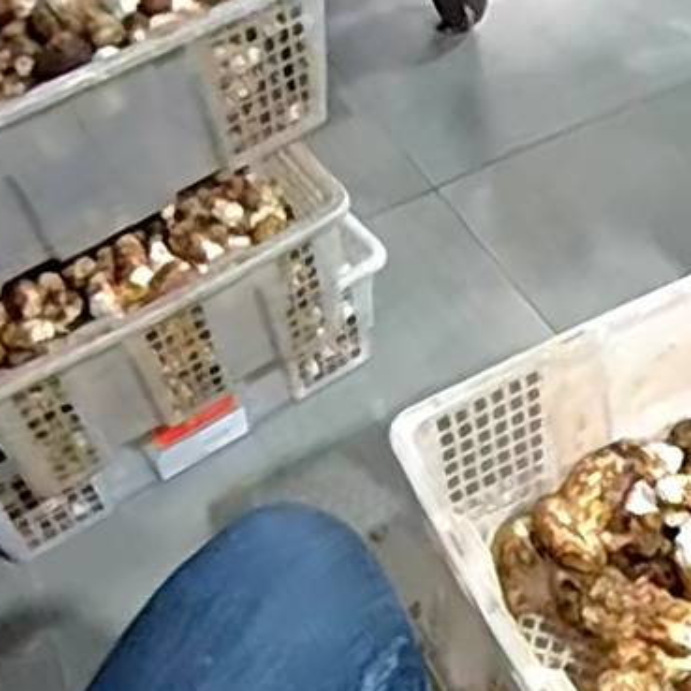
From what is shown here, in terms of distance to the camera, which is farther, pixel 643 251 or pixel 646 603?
pixel 643 251

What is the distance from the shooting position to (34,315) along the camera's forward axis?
0.93 m

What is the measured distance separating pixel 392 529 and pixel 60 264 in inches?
15.82

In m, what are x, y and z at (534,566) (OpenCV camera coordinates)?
(0.142, 0.165, 0.821)

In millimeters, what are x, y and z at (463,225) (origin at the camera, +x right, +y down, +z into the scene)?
(139, -140, 1278)

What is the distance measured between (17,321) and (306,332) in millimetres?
240

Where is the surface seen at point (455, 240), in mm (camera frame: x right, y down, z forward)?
(130, -122, 1277)

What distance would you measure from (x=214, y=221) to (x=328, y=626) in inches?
20.43

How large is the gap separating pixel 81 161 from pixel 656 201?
2.096ft

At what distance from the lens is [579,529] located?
2.673 feet

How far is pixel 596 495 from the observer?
2.696ft

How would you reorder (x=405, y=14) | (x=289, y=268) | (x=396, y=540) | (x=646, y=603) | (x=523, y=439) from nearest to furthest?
(x=646, y=603)
(x=523, y=439)
(x=289, y=268)
(x=396, y=540)
(x=405, y=14)

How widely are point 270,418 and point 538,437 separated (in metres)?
0.41

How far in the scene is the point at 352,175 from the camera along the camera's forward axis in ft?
4.53

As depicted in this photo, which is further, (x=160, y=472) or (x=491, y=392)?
(x=160, y=472)

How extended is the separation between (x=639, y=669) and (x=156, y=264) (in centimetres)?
49.4

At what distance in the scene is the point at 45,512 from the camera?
108.2 cm

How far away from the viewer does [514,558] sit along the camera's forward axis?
824 millimetres

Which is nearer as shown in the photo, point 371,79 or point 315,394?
point 315,394

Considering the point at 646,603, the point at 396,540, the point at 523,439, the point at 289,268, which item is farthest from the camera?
the point at 396,540

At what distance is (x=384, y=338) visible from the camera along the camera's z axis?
1.23 metres

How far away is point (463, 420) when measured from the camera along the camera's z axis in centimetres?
78.8

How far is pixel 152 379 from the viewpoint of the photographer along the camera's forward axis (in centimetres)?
93.0
